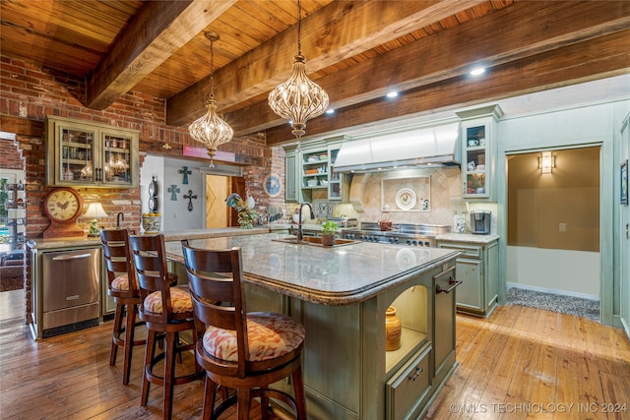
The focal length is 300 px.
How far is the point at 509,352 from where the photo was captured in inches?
102

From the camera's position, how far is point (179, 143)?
4191mm

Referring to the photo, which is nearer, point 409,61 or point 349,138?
point 409,61

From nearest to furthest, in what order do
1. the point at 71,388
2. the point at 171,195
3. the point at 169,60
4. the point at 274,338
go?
the point at 274,338 → the point at 71,388 → the point at 169,60 → the point at 171,195

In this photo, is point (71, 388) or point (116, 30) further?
point (116, 30)

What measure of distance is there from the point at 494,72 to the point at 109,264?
3.59 m

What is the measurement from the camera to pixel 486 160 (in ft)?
12.2

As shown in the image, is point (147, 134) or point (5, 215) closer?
point (147, 134)

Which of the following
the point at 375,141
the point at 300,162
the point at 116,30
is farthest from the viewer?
the point at 300,162

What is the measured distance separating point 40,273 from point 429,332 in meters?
3.44

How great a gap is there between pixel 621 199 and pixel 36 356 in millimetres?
5566

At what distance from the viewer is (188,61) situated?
296 cm

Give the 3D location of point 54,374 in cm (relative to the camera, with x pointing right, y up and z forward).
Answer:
(-193, -122, 221)

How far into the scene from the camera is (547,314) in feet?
11.6

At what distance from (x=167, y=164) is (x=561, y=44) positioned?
680 centimetres

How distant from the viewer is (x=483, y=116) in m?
3.69

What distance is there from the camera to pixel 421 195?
4562 millimetres

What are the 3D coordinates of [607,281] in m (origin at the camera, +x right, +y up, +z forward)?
(3.17, -0.78, 3.22)

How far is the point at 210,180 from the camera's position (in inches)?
295

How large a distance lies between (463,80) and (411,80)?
82 cm

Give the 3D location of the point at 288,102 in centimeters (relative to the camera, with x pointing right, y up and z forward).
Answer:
(-17, 69, 191)

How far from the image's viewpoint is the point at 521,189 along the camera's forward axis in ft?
15.4

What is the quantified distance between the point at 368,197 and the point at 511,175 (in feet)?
7.44
